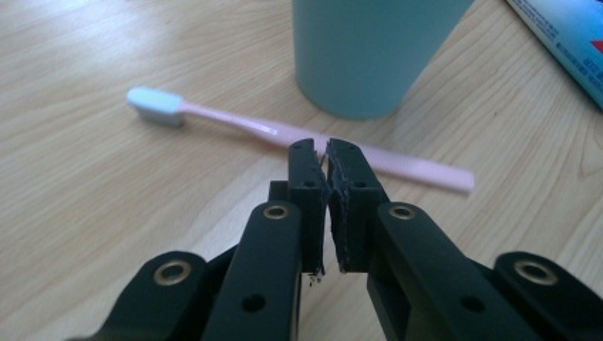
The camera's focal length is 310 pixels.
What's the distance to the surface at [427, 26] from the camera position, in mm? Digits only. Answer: 117
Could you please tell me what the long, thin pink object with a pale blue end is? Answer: It is a toothbrush.
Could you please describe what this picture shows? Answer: A black two-fingered gripper is held over a light wooden surface with a pink toothbrush, a teal cup-like container and part of a blue and white printed item in the corner.
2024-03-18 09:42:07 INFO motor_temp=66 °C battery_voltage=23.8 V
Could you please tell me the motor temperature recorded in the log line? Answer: 66 °C
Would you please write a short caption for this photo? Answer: A gripper reaches towards a toothbrush beside a teal container.
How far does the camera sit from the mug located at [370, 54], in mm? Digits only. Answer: 132
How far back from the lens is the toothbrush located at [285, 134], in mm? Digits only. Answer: 165
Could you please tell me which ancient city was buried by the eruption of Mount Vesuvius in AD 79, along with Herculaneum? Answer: Pompeii
